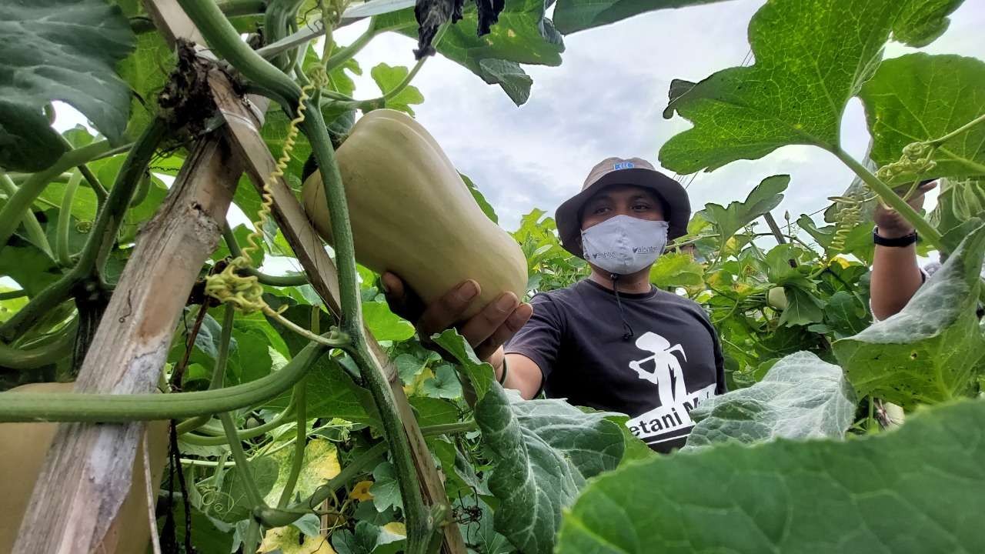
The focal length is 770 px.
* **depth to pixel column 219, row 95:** 61 cm
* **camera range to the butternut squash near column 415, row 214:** 77 cm
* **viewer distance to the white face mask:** 162 cm
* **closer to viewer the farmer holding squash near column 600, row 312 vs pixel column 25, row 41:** Pixel column 25, row 41
